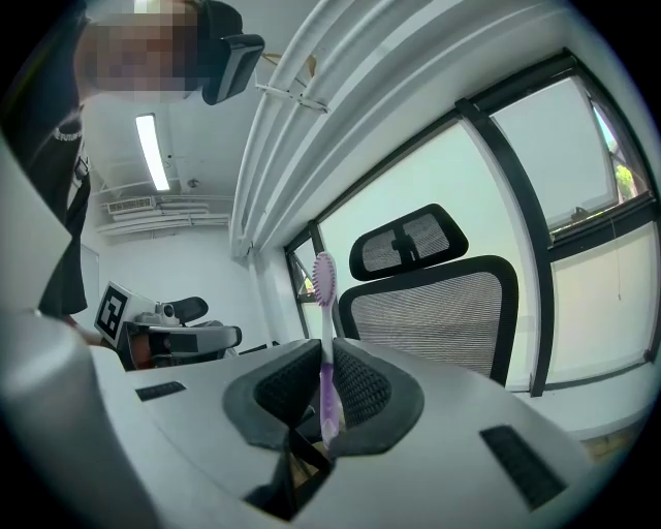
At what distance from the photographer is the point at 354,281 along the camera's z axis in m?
1.508

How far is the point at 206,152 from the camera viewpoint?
172.3 centimetres

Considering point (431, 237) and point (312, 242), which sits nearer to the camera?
point (431, 237)

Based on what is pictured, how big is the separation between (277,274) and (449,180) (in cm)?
238.1

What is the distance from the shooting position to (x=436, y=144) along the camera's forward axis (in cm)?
73.2

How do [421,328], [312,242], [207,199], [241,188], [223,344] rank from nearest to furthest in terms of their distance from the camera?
1. [223,344]
2. [421,328]
3. [241,188]
4. [312,242]
5. [207,199]

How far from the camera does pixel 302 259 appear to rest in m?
2.311

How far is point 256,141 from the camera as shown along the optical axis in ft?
2.630

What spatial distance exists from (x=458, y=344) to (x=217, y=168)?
11.180 ft

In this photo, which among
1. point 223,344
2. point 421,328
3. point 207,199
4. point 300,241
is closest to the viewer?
point 223,344

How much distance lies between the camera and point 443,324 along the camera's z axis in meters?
0.336

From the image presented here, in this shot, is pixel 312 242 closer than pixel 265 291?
Yes

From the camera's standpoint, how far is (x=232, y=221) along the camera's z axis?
171.0cm

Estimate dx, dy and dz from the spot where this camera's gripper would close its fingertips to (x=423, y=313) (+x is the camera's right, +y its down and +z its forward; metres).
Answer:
(0.275, 0.091, 0.277)

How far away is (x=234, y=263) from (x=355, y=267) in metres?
3.056

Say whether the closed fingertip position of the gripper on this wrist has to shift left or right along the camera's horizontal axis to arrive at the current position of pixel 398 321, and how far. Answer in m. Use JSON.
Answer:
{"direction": "right", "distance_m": 0.220}

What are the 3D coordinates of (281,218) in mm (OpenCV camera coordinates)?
(-586, -549, 1872)

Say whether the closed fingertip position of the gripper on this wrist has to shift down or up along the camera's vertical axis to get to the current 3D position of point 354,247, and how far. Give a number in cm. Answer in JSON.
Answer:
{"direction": "up", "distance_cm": 10.5}

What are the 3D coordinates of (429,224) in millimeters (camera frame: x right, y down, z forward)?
(286, -106, 389)

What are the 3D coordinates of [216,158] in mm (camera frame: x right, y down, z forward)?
(-1804, -1675, 1915)

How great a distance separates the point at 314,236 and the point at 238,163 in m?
2.000

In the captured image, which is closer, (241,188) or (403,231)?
(403,231)

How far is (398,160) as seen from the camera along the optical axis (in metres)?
0.954

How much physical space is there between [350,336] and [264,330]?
8.839 ft

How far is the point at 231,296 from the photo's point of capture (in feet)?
8.750

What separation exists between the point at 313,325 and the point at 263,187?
1.963m

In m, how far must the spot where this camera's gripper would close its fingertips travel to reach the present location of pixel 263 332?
3.157
